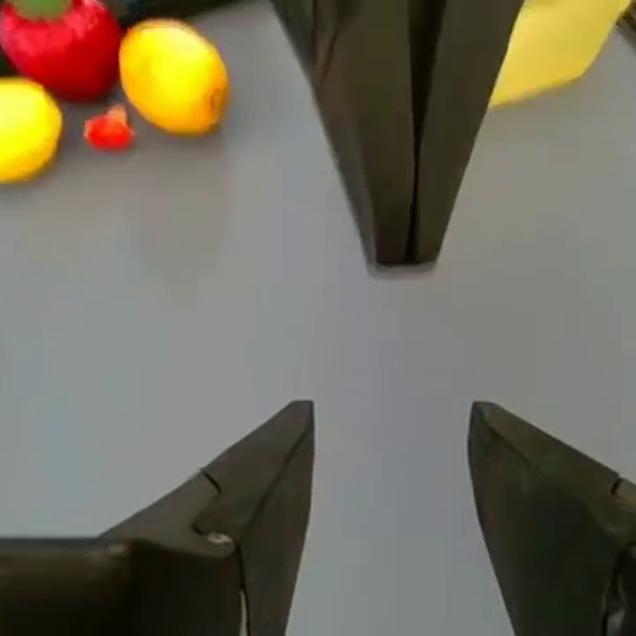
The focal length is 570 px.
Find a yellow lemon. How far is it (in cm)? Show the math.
Position in the image: (4, 117)
Edges: (1, 78), (1, 182)
Size in pixels = 182 - 78 = 104 px
Physical size: about 5.9 cm
Distance = focal length * physical size / size in pixels = 570 * 5.9 / 104 = 32.3 cm
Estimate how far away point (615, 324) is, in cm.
29.1
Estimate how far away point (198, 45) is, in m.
0.329
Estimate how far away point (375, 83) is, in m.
0.086
